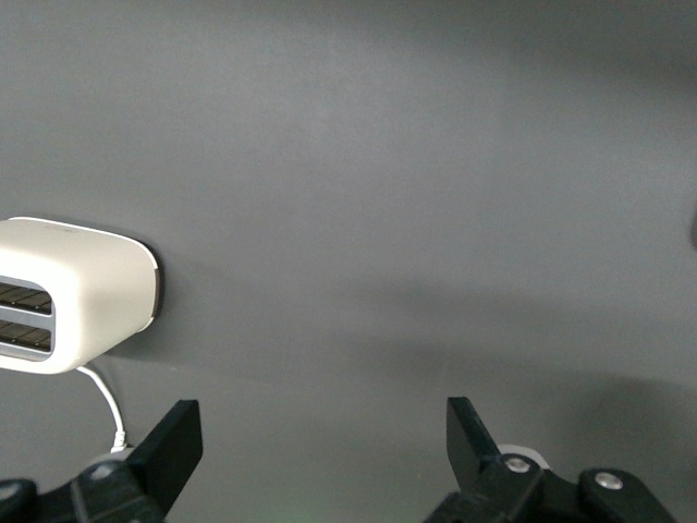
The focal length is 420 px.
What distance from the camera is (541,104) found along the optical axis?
495mm

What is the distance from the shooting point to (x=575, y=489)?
0.102 metres

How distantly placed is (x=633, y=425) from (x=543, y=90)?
461mm

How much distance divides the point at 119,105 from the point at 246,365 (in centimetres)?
38.2

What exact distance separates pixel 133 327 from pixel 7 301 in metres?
0.132

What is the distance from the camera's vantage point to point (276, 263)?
0.562 metres

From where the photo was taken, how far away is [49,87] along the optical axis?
0.535 m

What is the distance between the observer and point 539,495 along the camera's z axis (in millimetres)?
97

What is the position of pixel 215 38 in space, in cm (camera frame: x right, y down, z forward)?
(-16.6, -27.5, 50.7)

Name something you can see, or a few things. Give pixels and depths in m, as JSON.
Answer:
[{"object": "white toaster", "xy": [65, 295], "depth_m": 0.420}]

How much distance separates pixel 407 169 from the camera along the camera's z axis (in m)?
0.523

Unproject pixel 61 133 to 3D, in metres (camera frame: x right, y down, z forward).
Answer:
(-0.380, -0.173, 0.547)

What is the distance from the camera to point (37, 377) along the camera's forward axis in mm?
628

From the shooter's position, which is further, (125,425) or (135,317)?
(125,425)

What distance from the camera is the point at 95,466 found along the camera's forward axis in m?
0.111

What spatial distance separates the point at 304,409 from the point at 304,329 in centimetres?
12.2

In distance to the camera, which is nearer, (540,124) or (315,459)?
(540,124)

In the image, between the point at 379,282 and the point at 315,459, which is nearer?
the point at 379,282
